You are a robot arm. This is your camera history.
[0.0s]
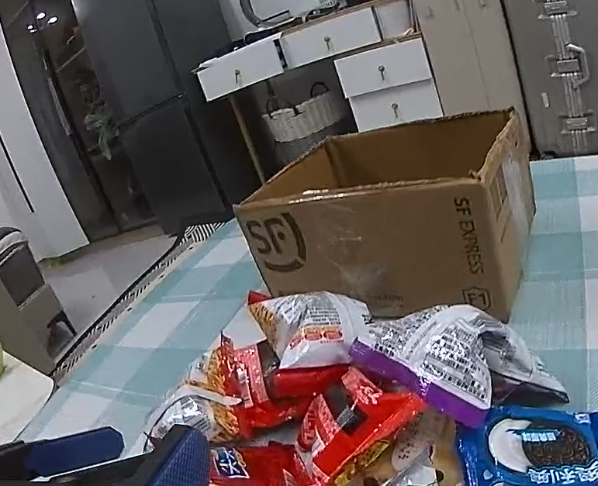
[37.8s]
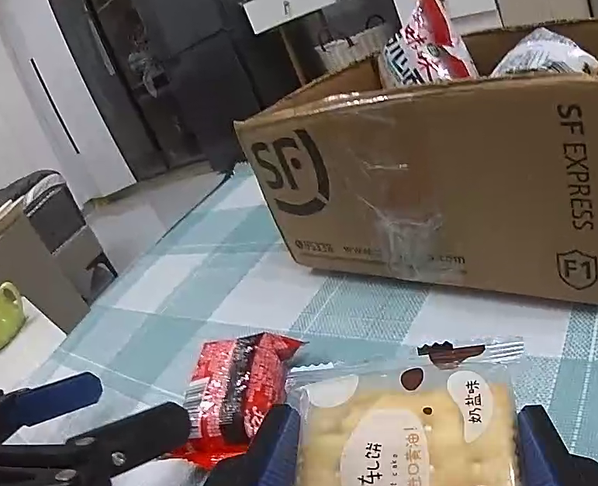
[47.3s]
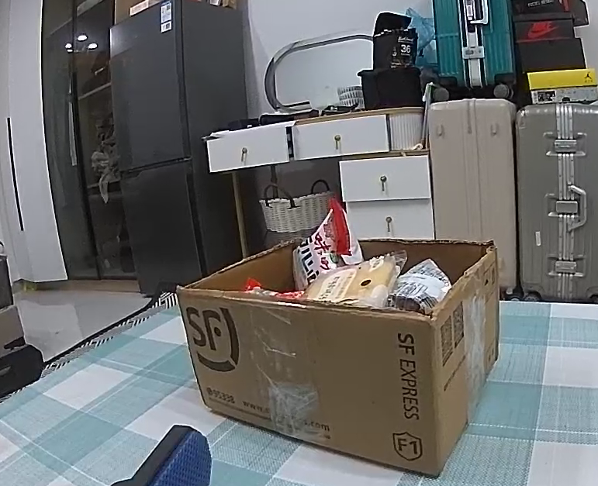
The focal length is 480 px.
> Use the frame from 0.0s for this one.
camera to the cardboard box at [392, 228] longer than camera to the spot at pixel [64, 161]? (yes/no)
no
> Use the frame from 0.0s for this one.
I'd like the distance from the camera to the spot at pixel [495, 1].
It's about 4.6 feet away.
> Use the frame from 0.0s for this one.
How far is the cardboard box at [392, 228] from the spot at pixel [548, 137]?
Just about 5.0 feet.
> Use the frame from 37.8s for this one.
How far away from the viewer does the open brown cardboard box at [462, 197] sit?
About 0.6 feet from the camera.
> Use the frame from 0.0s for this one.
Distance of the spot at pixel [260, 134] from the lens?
The spot at pixel [260, 134] sits about 7.3 feet away.
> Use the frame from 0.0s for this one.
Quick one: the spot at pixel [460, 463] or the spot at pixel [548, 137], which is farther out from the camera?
Farther: the spot at pixel [548, 137]
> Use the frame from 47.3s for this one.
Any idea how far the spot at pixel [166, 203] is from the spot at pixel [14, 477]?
Roughly 6.7 feet in a straight line.
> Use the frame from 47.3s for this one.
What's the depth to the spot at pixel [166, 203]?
I'd estimate 7.4 feet.
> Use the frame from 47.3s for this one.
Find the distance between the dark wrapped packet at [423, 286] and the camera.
I'd say 1.0 feet.
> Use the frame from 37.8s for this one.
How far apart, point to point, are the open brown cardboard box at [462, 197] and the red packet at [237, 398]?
Just about 0.4 feet.
